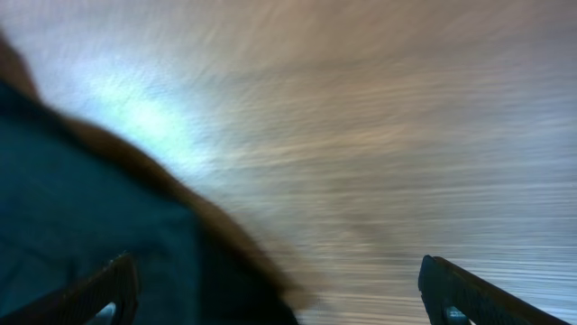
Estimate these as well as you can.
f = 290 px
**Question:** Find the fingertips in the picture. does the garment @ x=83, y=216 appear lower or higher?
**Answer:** Higher.

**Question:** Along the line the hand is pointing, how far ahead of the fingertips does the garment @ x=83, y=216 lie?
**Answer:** 4.4 inches.

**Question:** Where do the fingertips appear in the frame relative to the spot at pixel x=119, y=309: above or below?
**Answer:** Above.

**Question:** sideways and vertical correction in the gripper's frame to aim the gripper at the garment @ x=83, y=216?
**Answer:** Left by 6.2 inches, down by 2.4 inches.

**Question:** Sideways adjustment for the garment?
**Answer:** Left by 6.2 inches.

